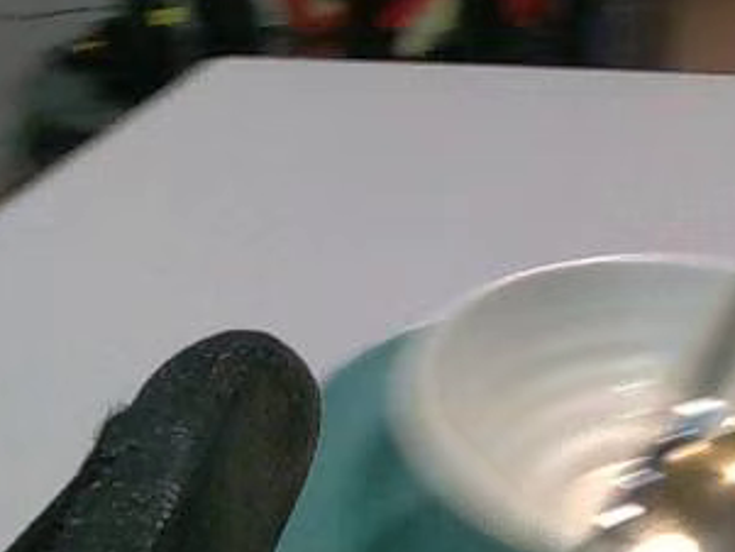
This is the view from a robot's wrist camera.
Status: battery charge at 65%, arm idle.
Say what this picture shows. It shows a dark gripper finger next to a pale round container and something teal on a whitish table.
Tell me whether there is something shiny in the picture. Yes, there is a shiny metallic object at the lower right.
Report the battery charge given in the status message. The battery charge is 65%.
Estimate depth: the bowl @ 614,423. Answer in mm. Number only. 297
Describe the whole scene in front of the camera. A pale, rounded container with a shiny metallic object inside it sits at the lower right, with a teal surface or object beside and beneath it. A dark, rounded gripper finger reaches in from the lower left over a plain whitish tabletop. Behind the table, the background is dark and blurry with patches of red and yellow-green.
